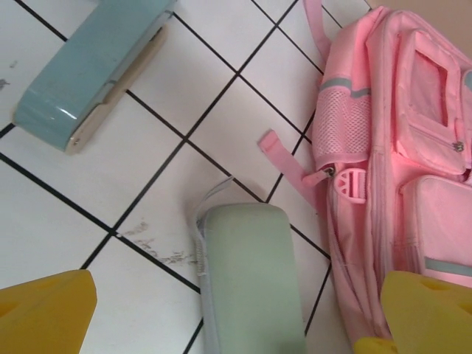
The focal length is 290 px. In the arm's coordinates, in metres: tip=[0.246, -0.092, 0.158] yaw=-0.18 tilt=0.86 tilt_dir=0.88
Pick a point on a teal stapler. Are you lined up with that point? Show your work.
Teal stapler: pixel (68, 101)
Spot straight below the gripper: (139, 268)
Offset right in the image ~ -0.061 m
Offset up in the image ~ 0.101 m
Image right, in the arm's axes = (cos(yaw), sin(yaw)) = (cos(-0.18), sin(-0.18)) = (0.984, -0.179)
Image up, in the arm's axes = (-sin(yaw), cos(yaw)) = (0.179, 0.984)
Move = offset right * image right + offset up * image up = -0.061 * (0.984, -0.179) + 0.101 * (0.179, 0.984) = (-0.042, 0.110) m
New position = tip + move = (0.246, -0.092) + (-0.042, 0.110) = (0.204, 0.018) m
Length of the move = sqrt((-0.042)**2 + 0.110**2) = 0.118 m
Lined up (within 0.02 m)? 0.118 >= 0.02, so no
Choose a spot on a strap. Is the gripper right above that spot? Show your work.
Strap: pixel (313, 18)
Spot straight below the gripper: (139, 268)
Offset right in the image ~ 0.199 m
Offset up in the image ~ 0.317 m
Image right, in the arm's axes = (cos(yaw), sin(yaw)) = (cos(-0.18), sin(-0.18)) = (0.984, -0.179)
Image up, in the arm's axes = (-sin(yaw), cos(yaw)) = (0.179, 0.984)
Move = offset right * image right + offset up * image up = 0.199 * (0.984, -0.179) + 0.317 * (0.179, 0.984) = (0.253, 0.276) m
New position = tip + move = (0.246, -0.092) + (0.253, 0.276) = (0.499, 0.184) m
Length of the move = sqrt(0.253**2 + 0.276**2) = 0.374 m
Lined up (within 0.02 m)? 0.374 >= 0.02, so no
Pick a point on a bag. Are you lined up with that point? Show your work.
Bag: pixel (392, 139)
Spot straight below the gripper: (139, 268)
Offset right in the image ~ 0.222 m
Offset up in the image ~ 0.123 m
Image right, in the arm's axes = (cos(yaw), sin(yaw)) = (cos(-0.18), sin(-0.18)) = (0.984, -0.179)
Image up, in the arm's axes = (-sin(yaw), cos(yaw)) = (0.179, 0.984)
Move = offset right * image right + offset up * image up = 0.222 * (0.984, -0.179) + 0.123 * (0.179, 0.984) = (0.240, 0.081) m
New position = tip + move = (0.246, -0.092) + (0.240, 0.081) = (0.486, -0.011) m
Length of the move = sqrt(0.240**2 + 0.081**2) = 0.253 m
Lined up (within 0.02 m)? 0.253 >= 0.02, so no
